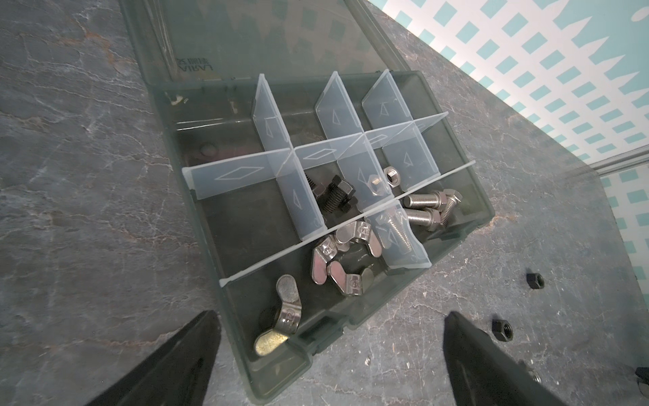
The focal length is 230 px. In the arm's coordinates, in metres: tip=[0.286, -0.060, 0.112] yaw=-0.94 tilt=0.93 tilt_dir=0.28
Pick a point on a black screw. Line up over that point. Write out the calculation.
Black screw: pixel (336, 197)
Spot straight below the gripper: (276, 313)
Gap right in the image ≈ 0.049 m
Gap up in the image ≈ 0.092 m
Image right, in the arm's axes = (cos(yaw), sin(yaw)) = (cos(-0.94), sin(-0.94)) = (0.590, -0.808)
Image up, in the arm's axes = (-sin(yaw), cos(yaw)) = (0.808, 0.590)
Move = gap right × image right + gap up × image up = 0.049 × (0.590, -0.808) + 0.092 × (0.808, 0.590) = (0.103, 0.015) m
Target = tip + move = (0.286, -0.060) + (0.103, 0.015) = (0.389, -0.045) m
Distance to move = √(0.103² + 0.015²) = 0.104 m
Lined up already (within 0.02 m)? 0.104 ≥ 0.02, so no
